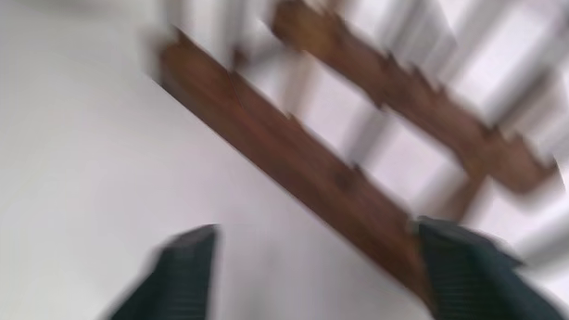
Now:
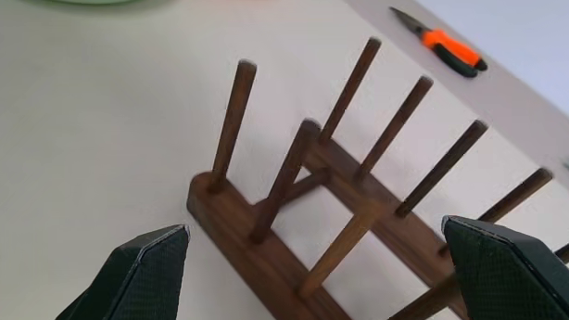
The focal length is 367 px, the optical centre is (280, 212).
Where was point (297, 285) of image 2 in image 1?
[276, 127]
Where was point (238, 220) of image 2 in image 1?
[210, 78]
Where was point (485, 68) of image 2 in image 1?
out of view
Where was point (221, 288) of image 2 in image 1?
[204, 149]
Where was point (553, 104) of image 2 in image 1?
out of view
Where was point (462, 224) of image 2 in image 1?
on the gripper
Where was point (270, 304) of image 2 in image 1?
[255, 155]
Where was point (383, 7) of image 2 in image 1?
out of view
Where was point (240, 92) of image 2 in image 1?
out of view
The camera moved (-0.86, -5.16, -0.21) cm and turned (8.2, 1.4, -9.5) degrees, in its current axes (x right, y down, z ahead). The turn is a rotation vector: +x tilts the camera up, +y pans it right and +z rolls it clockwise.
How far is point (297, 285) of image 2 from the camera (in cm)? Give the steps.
Match in image 1: (276, 127)
Lens distortion: small
Without the rotation = (276, 127) rotated by (-8.2, -1.4, 9.5) degrees = (277, 180)
Shift in y = 180 - 285 = -105 px
Pixels from centre = 180 - 212 = -32 px
Depth = (focal length * move down - pixels from centre * move ahead) / shift = (367 * (-5.16) - (-32) * (-0.21)) / (-105) = (-1893.72 - 6.72) / (-105) = -1900.44 / (-105) = 18.1 cm
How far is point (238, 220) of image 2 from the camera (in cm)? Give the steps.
Match in image 1: (210, 78)
Lens distortion: small
Without the rotation = (210, 78) rotated by (-8.2, -1.4, 9.5) degrees = (222, 124)
Shift in y = 124 - 220 = -96 px
Pixels from centre = 124 - 212 = -88 px
Depth = (focal length * move down - pixels from centre * move ahead) / shift = (367 * (-5.16) - (-88) * (-0.21)) / (-96) = (-1893.72 - 18.48) / (-96) = -1912.2 / (-96) = 19.9 cm
